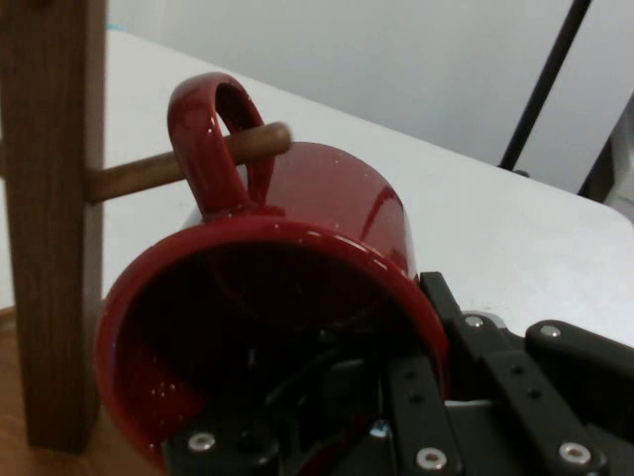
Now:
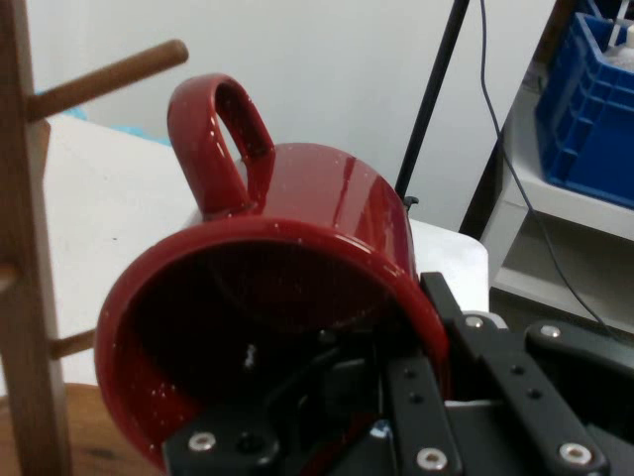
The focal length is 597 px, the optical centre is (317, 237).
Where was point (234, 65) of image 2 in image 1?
[318, 23]
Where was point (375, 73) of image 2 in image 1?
[478, 36]
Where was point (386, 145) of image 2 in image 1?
[482, 122]
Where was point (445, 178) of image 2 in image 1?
[548, 164]
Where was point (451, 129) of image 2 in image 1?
[561, 105]
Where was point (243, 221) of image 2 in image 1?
moved
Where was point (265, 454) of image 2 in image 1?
on the gripper
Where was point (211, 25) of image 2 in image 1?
out of view
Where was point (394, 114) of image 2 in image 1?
[495, 85]
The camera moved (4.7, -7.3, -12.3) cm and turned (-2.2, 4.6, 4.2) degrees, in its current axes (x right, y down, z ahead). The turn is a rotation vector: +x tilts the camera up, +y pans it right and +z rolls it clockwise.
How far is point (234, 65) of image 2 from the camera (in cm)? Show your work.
Same point in image 1: (318, 23)
Lens distortion: small
With the camera's turn undone = (318, 23) rotated by (2.2, -4.6, -4.2) degrees = (253, -2)
Disparity in y = -2 − 65 = -67 px
Pixels from centre = -2 − 237 = -239 px
Depth = (focal length × move down − pixels from centre × move ahead) / disparity = (597 × (-7.3) − (-239) × (-12.3)) / (-67) = (-4358.1 − 2939.7) / (-67) = -7297.8 / (-67) = 108.9 cm
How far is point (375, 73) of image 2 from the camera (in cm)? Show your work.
Same point in image 1: (478, 36)
Lens distortion: small
With the camera's turn undone = (478, 36) rotated by (2.2, -4.6, -4.2) degrees = (414, 4)
Disparity in y = 4 − 73 = -69 px
Pixels from centre = 4 − 237 = -233 px
Depth = (focal length × move down − pixels from centre × move ahead) / disparity = (597 × (-7.3) − (-233) × (-12.3)) / (-69) = (-4358.1 − 2865.9) / (-69) = -7224 / (-69) = 104.7 cm
